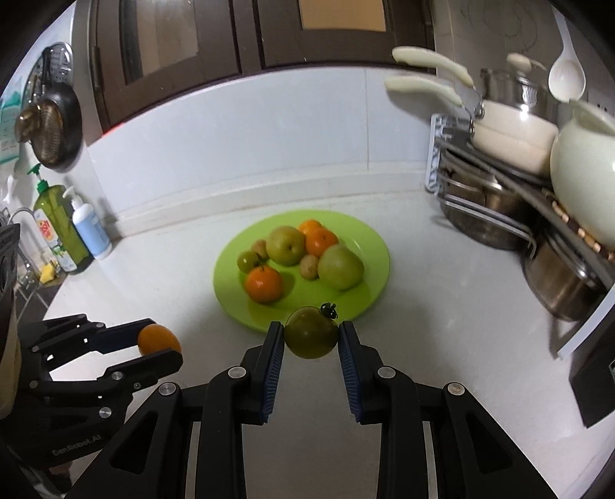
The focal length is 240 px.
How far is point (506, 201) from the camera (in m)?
0.240
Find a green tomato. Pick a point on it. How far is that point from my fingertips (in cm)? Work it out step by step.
Where the fingertips would meet: pixel (313, 329), depth ≈ 12.9 cm
Green tomato: pixel (311, 332), depth ≈ 11.1 cm
Ahead = object depth − fingertip depth = 11.1 − 12.9 = -1.8 cm
Right of the fingertips ≈ -0.1 cm
Down from the fingertips ≈ -0.3 cm
Total distance = √(ahead² + right² + down²) = √((-1.8)² + (-0.1)² + (-0.3)²) = 1.8 cm
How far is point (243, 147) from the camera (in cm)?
37.7
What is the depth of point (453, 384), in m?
0.067
